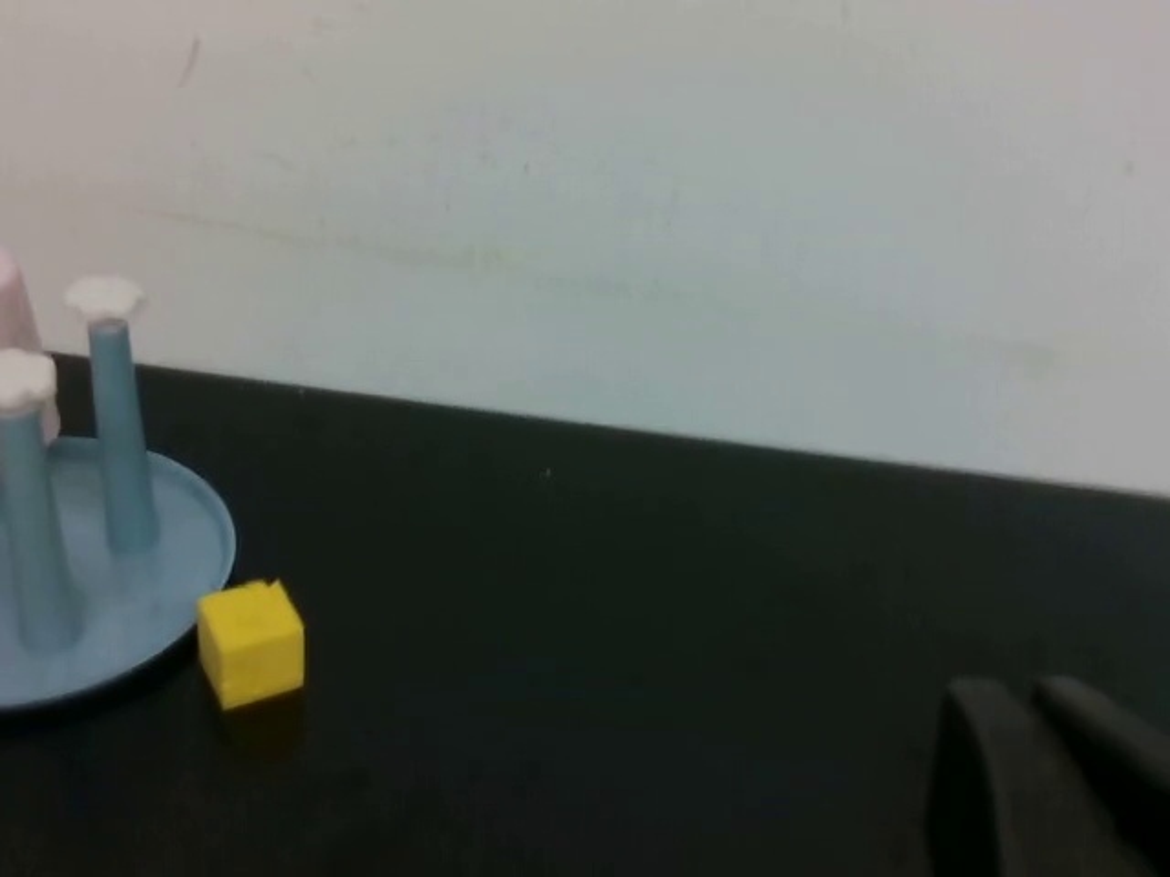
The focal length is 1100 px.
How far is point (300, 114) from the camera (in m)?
0.445
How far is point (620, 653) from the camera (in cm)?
39.4
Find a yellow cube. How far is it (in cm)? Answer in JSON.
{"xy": [249, 622], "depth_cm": 34.9}
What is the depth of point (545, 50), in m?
0.429
